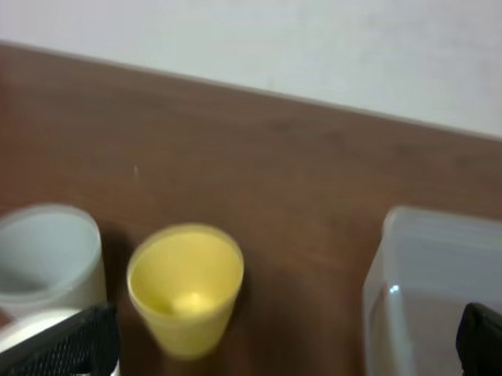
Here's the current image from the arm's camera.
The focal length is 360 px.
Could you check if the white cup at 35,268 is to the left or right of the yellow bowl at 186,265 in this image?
left

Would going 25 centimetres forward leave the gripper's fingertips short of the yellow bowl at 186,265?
No

